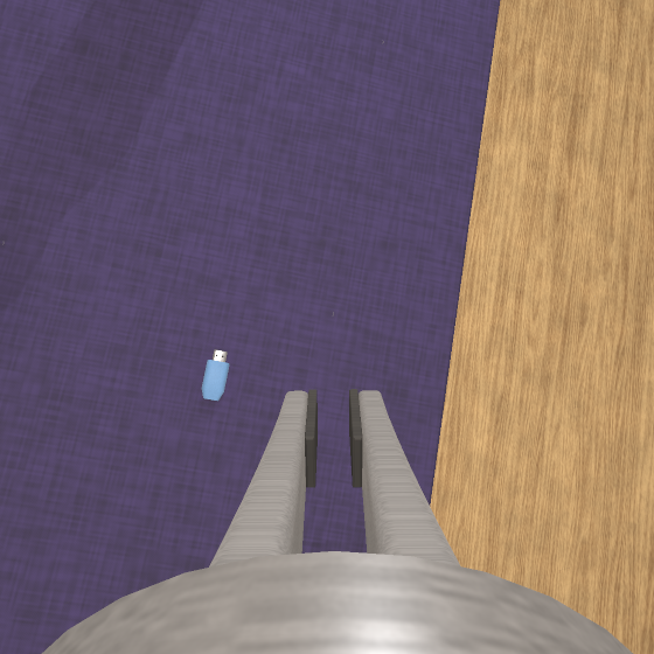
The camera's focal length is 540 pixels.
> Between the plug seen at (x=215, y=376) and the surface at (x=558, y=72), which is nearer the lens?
The plug seen at (x=215, y=376) is nearer.
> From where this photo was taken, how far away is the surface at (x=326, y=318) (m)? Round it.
0.36 meters or so.
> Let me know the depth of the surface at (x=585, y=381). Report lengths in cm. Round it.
The surface at (x=585, y=381) sits about 114 centimeters away.
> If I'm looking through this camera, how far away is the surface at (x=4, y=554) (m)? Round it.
About 0.31 meters from the camera.
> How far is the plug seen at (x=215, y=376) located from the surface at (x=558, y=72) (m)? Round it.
I'd say 1.26 meters.
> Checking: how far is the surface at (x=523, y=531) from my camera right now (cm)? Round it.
Estimated at 107 centimeters.
